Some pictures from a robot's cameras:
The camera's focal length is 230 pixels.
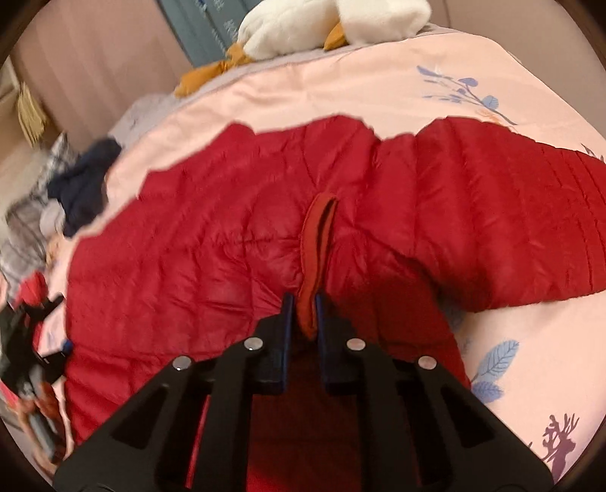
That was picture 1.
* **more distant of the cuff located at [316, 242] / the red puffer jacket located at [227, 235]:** the red puffer jacket
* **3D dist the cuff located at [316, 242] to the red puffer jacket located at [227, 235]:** 7 centimeters
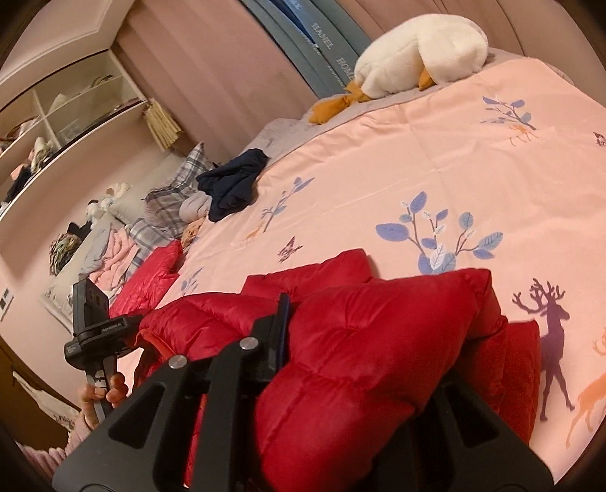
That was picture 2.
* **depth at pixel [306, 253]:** 37 centimeters
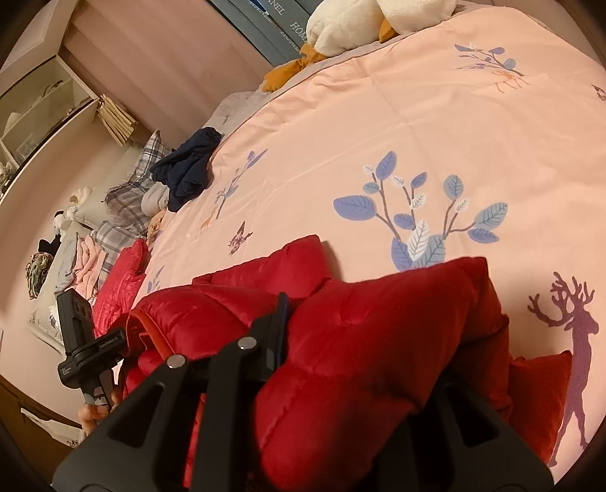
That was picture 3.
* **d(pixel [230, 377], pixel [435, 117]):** 30 centimeters
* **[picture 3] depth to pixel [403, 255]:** 16 centimeters
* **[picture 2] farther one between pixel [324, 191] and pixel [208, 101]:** pixel [208, 101]
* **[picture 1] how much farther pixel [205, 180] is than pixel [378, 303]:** 13 centimeters
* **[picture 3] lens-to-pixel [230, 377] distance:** 6 centimeters
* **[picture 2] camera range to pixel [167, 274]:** 71 centimeters
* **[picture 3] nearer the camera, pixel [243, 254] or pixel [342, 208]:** pixel [342, 208]
